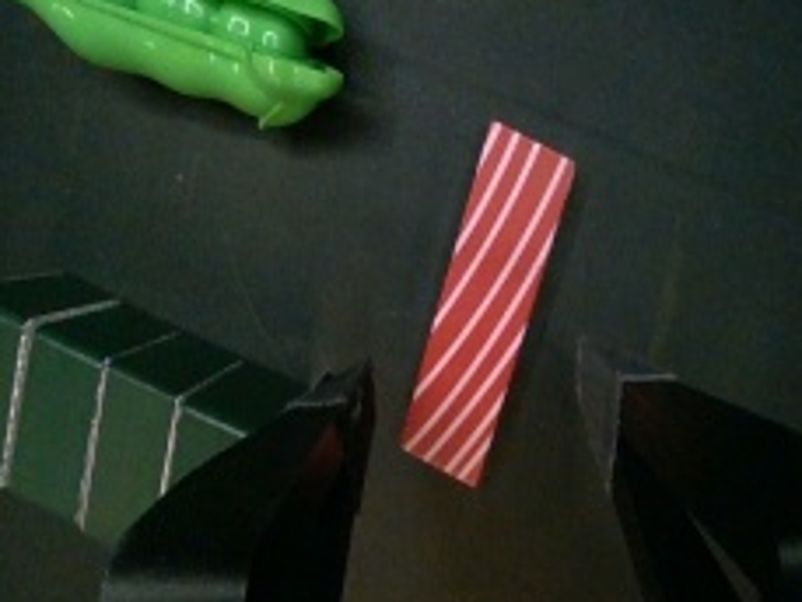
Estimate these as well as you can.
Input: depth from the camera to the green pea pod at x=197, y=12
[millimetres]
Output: 129
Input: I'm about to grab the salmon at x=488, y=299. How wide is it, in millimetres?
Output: 24
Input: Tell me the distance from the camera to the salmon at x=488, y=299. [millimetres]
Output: 140
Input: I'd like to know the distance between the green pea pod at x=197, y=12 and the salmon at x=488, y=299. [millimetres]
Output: 87
